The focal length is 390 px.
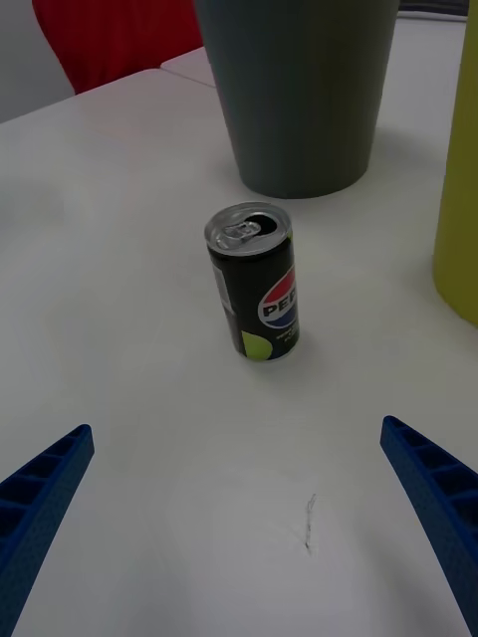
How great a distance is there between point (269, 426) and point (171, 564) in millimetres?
94

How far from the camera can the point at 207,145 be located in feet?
1.81

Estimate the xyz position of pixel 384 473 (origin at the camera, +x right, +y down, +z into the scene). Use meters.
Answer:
(0.086, 0.087, 0.222)

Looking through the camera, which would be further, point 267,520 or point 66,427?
point 66,427

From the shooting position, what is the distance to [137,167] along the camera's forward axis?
53.9 centimetres

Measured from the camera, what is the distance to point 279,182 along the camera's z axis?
1.379 feet

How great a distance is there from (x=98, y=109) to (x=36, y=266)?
18.65 inches

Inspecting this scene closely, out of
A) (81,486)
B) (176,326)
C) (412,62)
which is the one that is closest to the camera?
(81,486)

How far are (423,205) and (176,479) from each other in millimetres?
340

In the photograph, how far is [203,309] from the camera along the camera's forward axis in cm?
33.2

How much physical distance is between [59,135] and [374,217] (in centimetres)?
56.4

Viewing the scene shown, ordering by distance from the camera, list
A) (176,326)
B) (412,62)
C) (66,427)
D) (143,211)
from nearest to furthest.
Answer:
1. (66,427)
2. (176,326)
3. (143,211)
4. (412,62)

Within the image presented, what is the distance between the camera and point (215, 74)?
37.4cm

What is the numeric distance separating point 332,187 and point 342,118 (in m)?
0.07

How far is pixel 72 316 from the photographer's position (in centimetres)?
34.5

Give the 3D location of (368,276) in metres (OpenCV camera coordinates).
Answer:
(0.114, -0.039, 0.333)

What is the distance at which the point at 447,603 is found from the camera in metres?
0.18

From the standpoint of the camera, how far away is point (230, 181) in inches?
18.76

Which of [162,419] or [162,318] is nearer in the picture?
[162,419]

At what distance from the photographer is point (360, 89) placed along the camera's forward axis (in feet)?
1.15

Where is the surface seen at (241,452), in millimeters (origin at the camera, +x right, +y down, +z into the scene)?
(4, 80, 240)

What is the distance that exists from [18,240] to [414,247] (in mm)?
423

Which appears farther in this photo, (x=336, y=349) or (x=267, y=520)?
(x=336, y=349)
